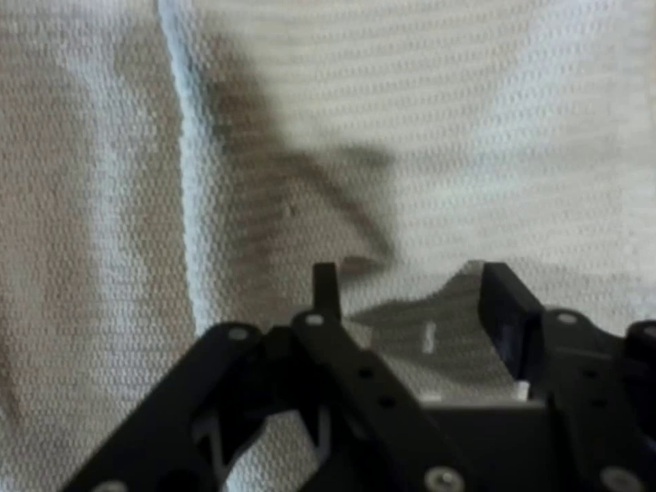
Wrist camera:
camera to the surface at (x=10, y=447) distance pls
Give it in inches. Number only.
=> 7.4
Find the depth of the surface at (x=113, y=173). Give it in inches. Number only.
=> 6.9
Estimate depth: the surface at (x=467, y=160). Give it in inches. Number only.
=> 6.6
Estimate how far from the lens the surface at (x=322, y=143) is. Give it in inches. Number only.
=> 6.6
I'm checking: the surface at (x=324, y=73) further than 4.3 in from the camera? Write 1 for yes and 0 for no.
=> 1
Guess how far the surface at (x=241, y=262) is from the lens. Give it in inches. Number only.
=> 6.6
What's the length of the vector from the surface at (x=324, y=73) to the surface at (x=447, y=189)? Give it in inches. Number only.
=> 2.2
